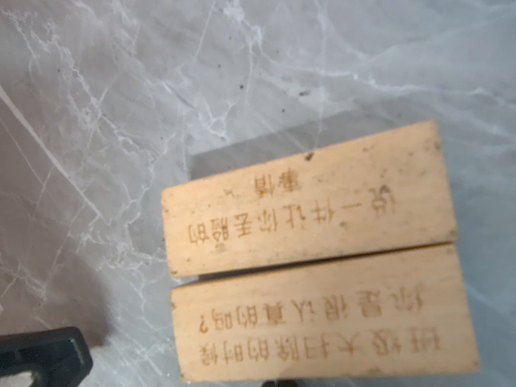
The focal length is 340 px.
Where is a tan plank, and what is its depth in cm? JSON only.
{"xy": [352, 197], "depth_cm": 7.9}
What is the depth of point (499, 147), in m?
0.080
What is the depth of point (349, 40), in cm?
9.4
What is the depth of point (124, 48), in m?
0.125
